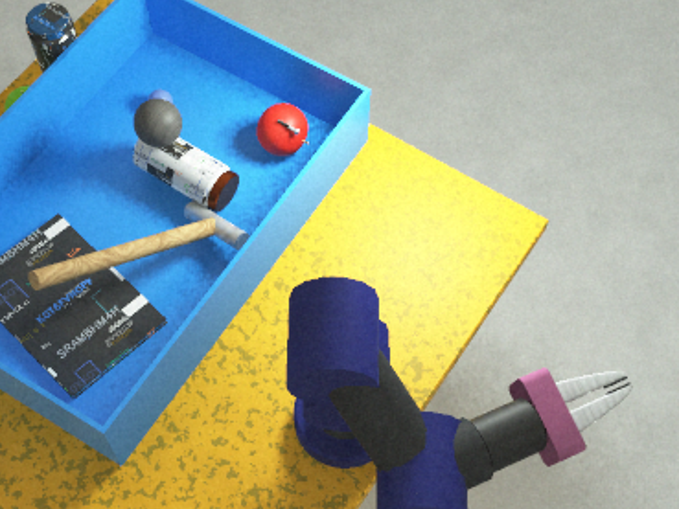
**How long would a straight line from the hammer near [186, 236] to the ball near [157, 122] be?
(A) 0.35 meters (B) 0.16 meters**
(B) 0.16 meters

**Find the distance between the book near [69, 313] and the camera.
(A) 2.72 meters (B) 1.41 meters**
(B) 1.41 meters

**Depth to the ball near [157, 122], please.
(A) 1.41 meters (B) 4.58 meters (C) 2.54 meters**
(A) 1.41 meters

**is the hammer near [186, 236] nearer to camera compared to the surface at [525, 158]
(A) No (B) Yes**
(B) Yes

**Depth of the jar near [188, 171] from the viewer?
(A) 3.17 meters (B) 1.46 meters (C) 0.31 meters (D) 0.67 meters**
(B) 1.46 meters

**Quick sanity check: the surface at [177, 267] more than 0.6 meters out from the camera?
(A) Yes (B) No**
(A) Yes

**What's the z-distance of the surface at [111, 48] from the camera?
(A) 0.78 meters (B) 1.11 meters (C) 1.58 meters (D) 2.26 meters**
(C) 1.58 meters

